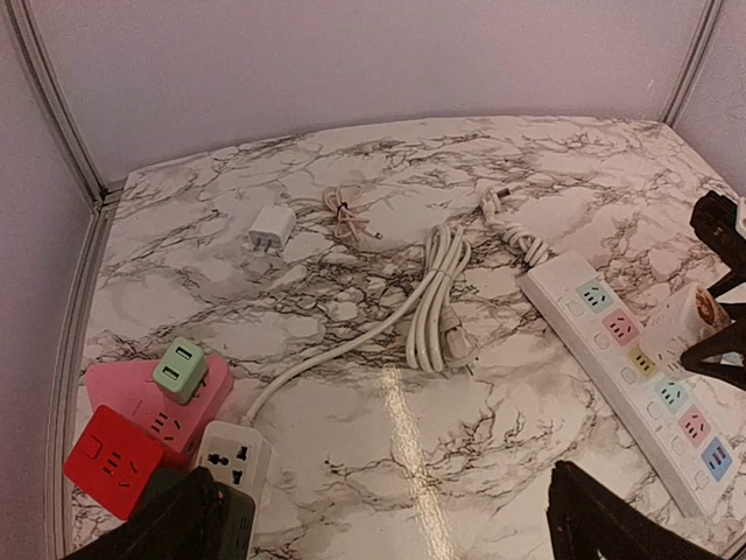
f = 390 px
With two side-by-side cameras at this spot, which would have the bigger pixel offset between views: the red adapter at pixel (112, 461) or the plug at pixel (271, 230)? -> the red adapter
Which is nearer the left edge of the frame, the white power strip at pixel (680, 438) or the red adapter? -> the red adapter
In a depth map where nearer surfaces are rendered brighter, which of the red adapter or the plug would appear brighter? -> the red adapter
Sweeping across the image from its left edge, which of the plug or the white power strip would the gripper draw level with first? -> the plug
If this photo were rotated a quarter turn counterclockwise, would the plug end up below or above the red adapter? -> above
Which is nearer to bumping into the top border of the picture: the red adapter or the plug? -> the plug
